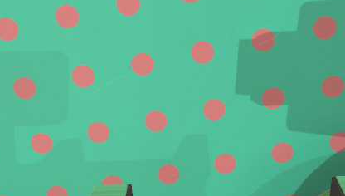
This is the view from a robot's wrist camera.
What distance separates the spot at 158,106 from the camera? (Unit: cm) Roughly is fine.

22 cm

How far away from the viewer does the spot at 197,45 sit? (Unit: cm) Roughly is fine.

21 cm

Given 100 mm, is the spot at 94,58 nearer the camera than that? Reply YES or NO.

NO

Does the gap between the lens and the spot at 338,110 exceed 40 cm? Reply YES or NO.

NO

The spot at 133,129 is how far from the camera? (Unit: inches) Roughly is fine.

9 in

